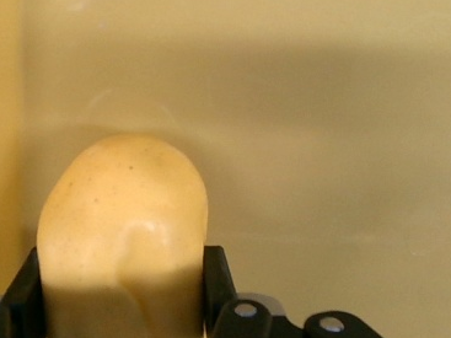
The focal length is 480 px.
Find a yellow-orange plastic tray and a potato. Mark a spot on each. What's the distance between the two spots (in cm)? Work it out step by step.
Yellow-orange plastic tray: at (331, 36), depth ≈ 17.4 cm
Potato: at (123, 218), depth ≈ 13.0 cm
Gap across the image ≈ 9.2 cm
Depth gap = 17.4 − 13.0 = 4.4 cm
Straight-line distance = √(gap across the image² + depth gap²) = √(9.2² + 4.4²) = 10.2 cm
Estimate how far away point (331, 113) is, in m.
0.18
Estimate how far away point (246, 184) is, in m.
0.19
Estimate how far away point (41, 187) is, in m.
0.18
